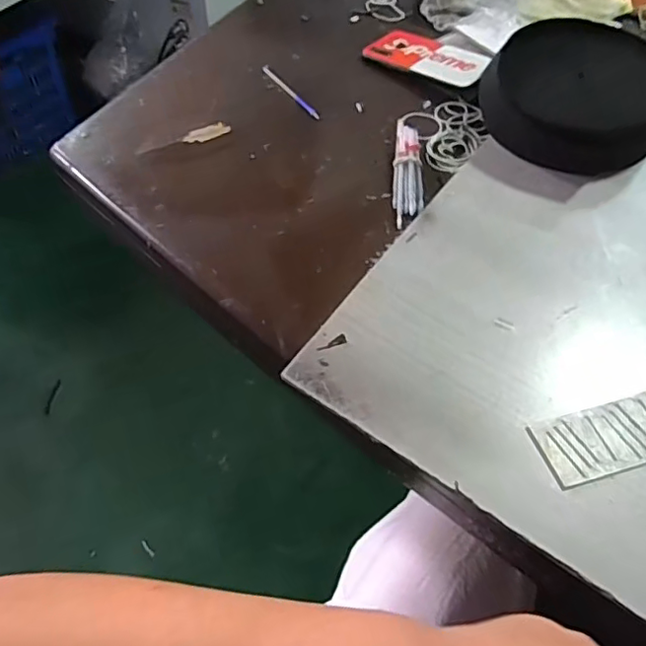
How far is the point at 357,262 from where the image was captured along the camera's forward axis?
53.4cm

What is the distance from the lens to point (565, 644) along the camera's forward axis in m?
0.246

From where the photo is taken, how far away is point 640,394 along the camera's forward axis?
0.454m

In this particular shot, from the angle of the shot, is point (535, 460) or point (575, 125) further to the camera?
point (575, 125)

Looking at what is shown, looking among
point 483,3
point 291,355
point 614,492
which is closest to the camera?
point 614,492

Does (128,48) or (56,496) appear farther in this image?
(128,48)

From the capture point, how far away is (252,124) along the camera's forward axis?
64.6cm

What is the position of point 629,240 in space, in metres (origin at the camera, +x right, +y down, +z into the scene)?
(0.285, -0.078, 0.547)

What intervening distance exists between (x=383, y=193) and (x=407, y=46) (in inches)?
9.98

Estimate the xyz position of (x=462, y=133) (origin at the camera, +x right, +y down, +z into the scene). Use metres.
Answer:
(0.153, -0.211, 0.638)

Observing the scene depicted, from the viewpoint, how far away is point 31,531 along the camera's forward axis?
3.770ft

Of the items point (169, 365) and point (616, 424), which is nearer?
point (616, 424)

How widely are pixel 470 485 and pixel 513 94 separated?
1.310 ft

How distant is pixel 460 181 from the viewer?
0.588 m

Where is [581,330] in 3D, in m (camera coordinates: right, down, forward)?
(0.214, 0.006, 0.488)

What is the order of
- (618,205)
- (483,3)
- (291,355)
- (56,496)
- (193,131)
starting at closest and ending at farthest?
1. (291,355)
2. (618,205)
3. (193,131)
4. (483,3)
5. (56,496)

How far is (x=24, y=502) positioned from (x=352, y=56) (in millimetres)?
1075

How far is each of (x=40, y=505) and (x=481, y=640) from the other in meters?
1.172

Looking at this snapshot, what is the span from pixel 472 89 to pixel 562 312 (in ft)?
0.988

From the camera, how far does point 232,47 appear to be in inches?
29.12

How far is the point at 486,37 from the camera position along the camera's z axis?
73.5 centimetres

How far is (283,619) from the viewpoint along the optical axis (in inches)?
9.31

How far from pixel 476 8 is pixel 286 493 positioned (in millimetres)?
928
